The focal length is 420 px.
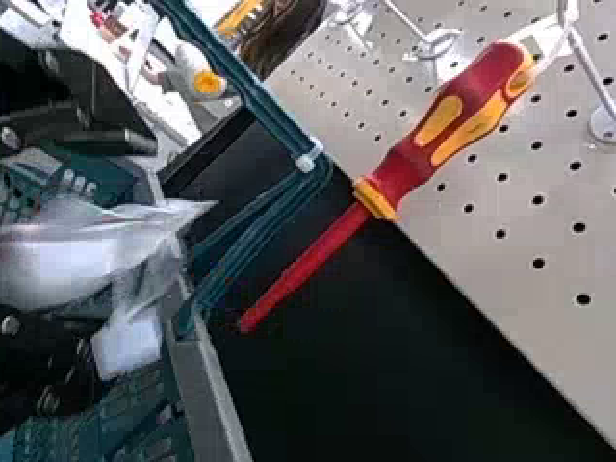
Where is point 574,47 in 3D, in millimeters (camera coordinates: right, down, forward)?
(129, -89, 193)

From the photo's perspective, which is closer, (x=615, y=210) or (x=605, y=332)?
(x=605, y=332)

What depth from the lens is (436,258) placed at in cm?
26.4

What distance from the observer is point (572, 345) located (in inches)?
7.70

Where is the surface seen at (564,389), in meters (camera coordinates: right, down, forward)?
(0.121, 0.075, 0.189)

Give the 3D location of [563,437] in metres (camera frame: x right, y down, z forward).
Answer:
(0.118, 0.096, 0.186)

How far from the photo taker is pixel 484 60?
0.600 feet

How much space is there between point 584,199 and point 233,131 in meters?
0.41

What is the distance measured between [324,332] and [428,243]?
9.6 centimetres

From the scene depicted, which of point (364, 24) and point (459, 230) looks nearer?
point (459, 230)

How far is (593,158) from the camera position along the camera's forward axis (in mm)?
233

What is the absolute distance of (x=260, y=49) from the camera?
1590mm

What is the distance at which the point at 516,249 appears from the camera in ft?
0.77

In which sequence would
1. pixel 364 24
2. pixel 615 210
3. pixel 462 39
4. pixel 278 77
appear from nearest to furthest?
pixel 615 210
pixel 462 39
pixel 364 24
pixel 278 77

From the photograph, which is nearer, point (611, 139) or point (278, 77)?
point (611, 139)

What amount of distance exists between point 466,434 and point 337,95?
12.97 inches

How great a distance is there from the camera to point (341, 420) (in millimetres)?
255

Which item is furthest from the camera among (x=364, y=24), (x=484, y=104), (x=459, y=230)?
(x=364, y=24)

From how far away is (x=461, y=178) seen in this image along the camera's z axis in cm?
28.4

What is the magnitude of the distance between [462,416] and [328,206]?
19.8 centimetres

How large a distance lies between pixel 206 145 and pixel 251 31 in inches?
46.87

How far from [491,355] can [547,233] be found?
0.08m

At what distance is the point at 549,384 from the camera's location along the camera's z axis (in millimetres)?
199
